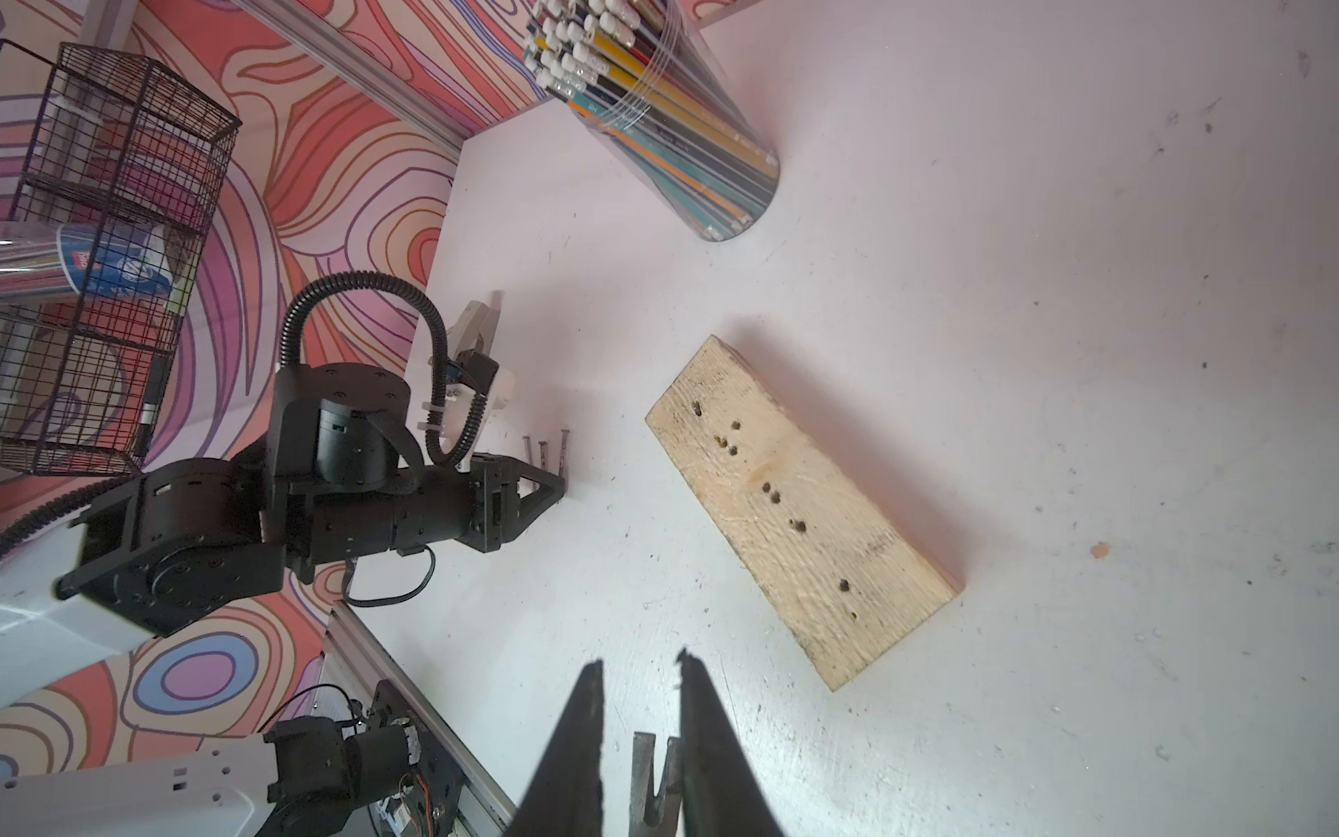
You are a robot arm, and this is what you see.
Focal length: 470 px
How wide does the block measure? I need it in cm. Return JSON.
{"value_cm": 7.9}
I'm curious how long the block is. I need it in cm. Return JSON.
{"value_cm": 20.1}
